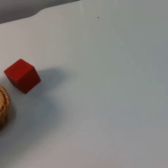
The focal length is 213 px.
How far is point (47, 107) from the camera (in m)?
0.468
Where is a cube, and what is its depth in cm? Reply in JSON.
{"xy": [22, 75], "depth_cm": 46.4}
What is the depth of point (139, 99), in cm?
45.8
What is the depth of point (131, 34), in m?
0.586
